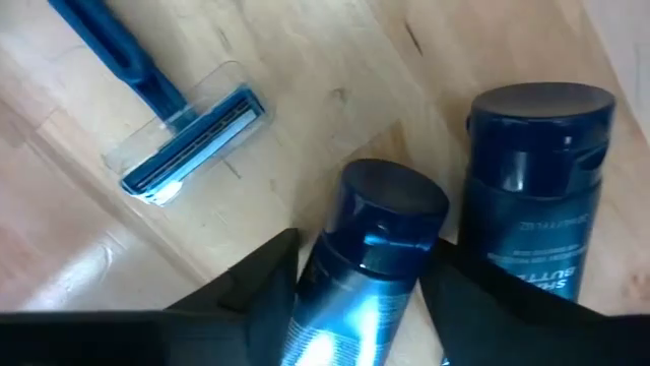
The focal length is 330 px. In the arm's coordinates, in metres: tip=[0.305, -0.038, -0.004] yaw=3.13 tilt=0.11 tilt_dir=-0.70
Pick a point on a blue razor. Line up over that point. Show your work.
Blue razor: pixel (183, 153)
Going straight down, the gripper lands at: (358, 243)
Offset right in the picture ≈ -0.042 m
Offset up in the picture ≈ 0.035 m
Picture right, in the arm's axes = (cos(yaw), sin(yaw)) = (cos(3.13), sin(3.13)) = (-1.000, 0.012)
Picture up, in the arm's axes = (-sin(yaw), cos(yaw)) = (-0.012, -1.000)
Move = offset right × picture right + offset up × picture up = -0.042 × (-1.000, 0.012) + 0.035 × (-0.012, -1.000) = (0.042, -0.036) m
Goal = tip + move = (0.305, -0.038) + (0.042, -0.036) = (0.347, -0.074) m
Length of the move = √(0.042² + (-0.036)²) = 0.055 m
Already lined up (within 0.02 m)? 0.055 ≥ 0.02, so no
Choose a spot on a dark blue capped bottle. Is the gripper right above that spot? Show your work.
Dark blue capped bottle: pixel (391, 219)
Going straight down, the gripper lands at: (358, 243)
Offset right in the picture ≈ 0.007 m
Offset up in the picture ≈ 0.021 m
Picture right, in the arm's axes = (cos(yaw), sin(yaw)) = (cos(3.13), sin(3.13)) = (-1.000, 0.012)
Picture up, in the arm's axes = (-sin(yaw), cos(yaw)) = (-0.012, -1.000)
Move = offset right × picture right + offset up × picture up = 0.007 × (-1.000, 0.012) + 0.021 × (-0.012, -1.000) = (-0.007, -0.021) m
Goal = tip + move = (0.305, -0.038) + (-0.007, -0.021) = (0.298, -0.059) m
Length of the move = √((-0.007)² + (-0.021)²) = 0.022 m
Lined up (within 0.02 m)? 0.022 ≥ 0.02, so no
